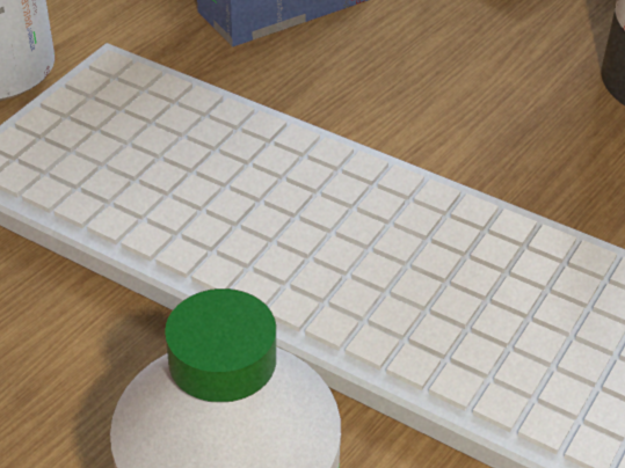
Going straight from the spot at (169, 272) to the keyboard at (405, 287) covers ten centimetres.
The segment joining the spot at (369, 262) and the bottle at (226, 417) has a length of twenty centimetres.
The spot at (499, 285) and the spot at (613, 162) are twelve centimetres apart.
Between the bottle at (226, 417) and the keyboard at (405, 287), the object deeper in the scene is the keyboard.
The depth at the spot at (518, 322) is forty-nine centimetres.
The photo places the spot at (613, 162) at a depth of fifty-nine centimetres.
